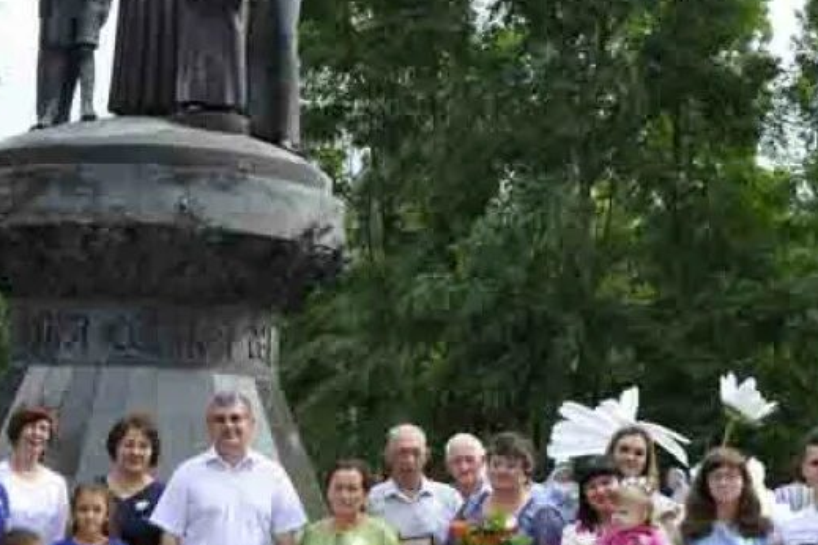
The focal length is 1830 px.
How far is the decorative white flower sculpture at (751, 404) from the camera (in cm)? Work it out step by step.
Endpoints: (728, 372), (728, 446)
Actual size ≈ 30.0 cm
Size in pixels = 446 − 372 = 74 px
Depth = focal length × actual size / size in pixels = 1830 × 30.0 / 74 = 741.9 cm
